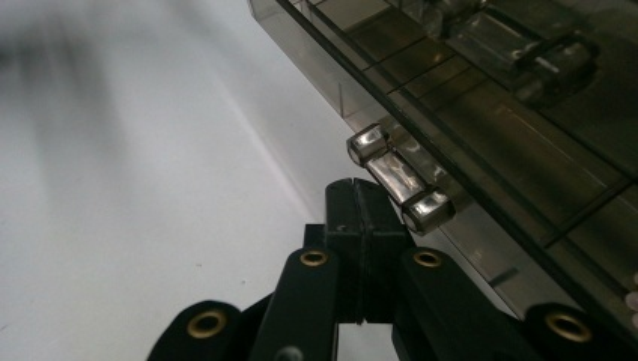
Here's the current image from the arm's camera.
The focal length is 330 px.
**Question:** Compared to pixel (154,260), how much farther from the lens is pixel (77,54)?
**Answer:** 8.0 cm

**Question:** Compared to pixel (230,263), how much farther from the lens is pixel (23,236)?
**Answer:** 2.2 cm

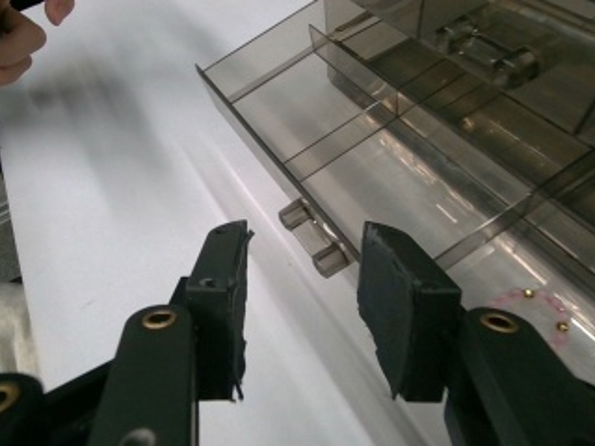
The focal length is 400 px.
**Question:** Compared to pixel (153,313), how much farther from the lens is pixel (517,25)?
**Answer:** 6.9 cm

